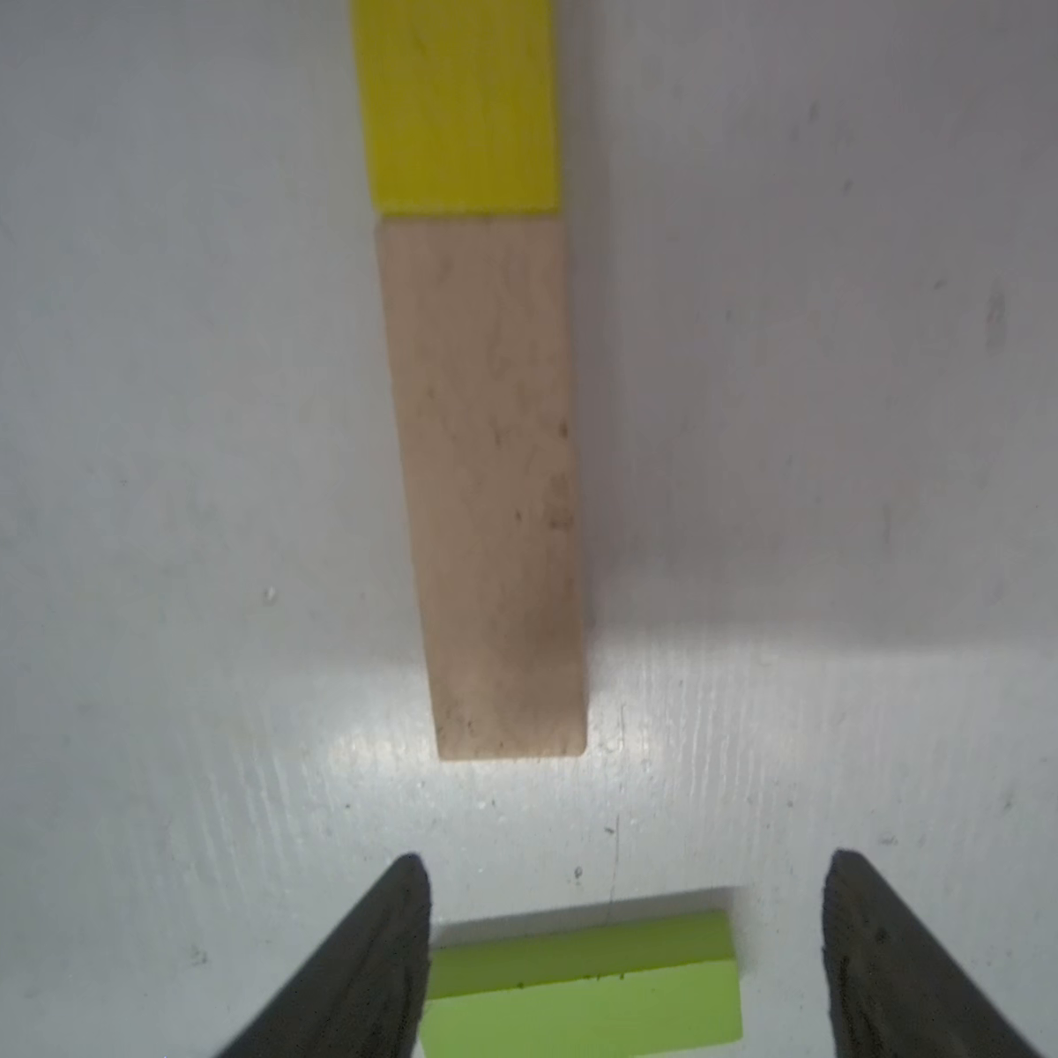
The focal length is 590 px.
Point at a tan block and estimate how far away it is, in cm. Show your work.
Position in the image: (494, 494)
Edge pixels: (469, 218), (496, 757)
Size in pixels = sqrt((496 - 469)**2 + (757 - 218)**2) = 540 px
Real size ~ 8.8 cm
Depth = focal length * real size / size in pixels = 590 * 8.8 / 540 = 9.6 cm
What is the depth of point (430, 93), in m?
0.09
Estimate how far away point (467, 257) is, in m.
0.09
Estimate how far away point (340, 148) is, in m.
0.10
